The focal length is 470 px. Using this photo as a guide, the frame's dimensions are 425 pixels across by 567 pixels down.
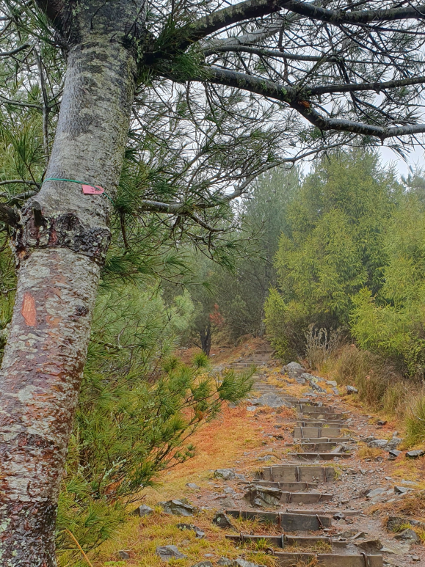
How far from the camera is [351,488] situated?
17.8ft

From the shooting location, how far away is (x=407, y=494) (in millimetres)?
4548

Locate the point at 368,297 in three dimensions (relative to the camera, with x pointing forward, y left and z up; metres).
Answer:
(13.32, -4.49, -0.42)

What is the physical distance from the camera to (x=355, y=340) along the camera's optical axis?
14439 mm

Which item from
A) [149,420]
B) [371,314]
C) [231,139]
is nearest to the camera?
[231,139]

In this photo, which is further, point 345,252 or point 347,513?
point 345,252

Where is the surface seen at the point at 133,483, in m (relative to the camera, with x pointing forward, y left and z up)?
(2.93, 0.51, -1.28)

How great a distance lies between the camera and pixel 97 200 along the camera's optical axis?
4.58 ft

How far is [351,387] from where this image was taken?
10.8m

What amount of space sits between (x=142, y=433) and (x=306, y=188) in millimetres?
16484

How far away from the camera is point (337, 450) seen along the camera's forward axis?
6929mm

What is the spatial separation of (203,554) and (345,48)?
3.39 m

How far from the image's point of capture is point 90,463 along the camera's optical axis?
9.87 feet

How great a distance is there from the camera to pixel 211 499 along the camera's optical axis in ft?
16.4

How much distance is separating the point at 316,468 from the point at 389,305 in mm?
7173

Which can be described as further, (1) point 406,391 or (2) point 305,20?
(1) point 406,391

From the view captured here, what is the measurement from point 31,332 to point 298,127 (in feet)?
7.27

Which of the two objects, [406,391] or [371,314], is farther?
[371,314]

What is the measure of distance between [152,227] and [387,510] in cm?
386

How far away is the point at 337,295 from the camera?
15571mm

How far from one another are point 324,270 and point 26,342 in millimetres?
15461

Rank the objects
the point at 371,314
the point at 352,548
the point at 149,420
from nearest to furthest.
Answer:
1. the point at 149,420
2. the point at 352,548
3. the point at 371,314

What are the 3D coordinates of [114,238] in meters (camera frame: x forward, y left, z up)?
(2.25, 0.44, 0.20)
